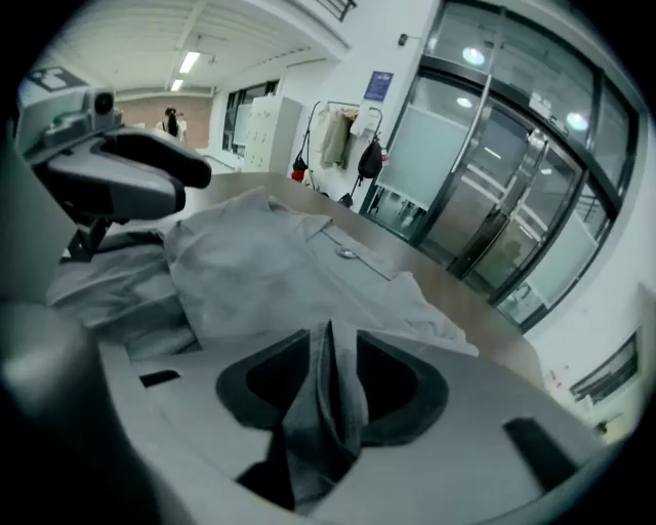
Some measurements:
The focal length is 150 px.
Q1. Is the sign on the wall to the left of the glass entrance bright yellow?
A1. No, it's blue or purple.

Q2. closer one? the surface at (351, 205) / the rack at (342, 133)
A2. the rack at (342, 133)

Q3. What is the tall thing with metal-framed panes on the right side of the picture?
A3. It's a glass door set in a dark frame with glass panels around it.

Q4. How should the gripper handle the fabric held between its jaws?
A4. Keep a gentle but steady hold on it and move slowly so the cloth doesn't slip or get pulled out of shape.

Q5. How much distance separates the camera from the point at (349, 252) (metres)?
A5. 0.268 m

